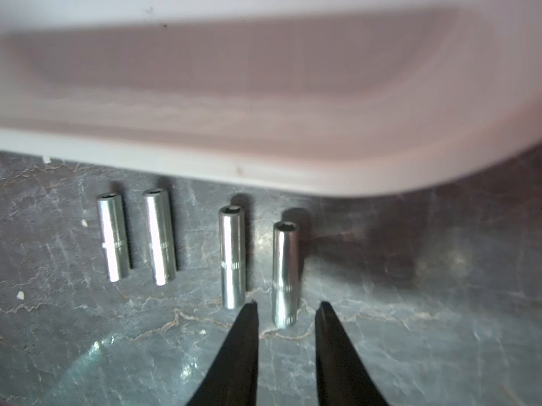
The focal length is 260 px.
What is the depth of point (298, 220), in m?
0.12
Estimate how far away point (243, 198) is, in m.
0.12
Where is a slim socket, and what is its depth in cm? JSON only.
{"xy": [285, 265], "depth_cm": 11.7}
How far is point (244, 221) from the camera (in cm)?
12.2
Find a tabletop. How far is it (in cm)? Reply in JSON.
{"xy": [475, 325], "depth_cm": 10.5}
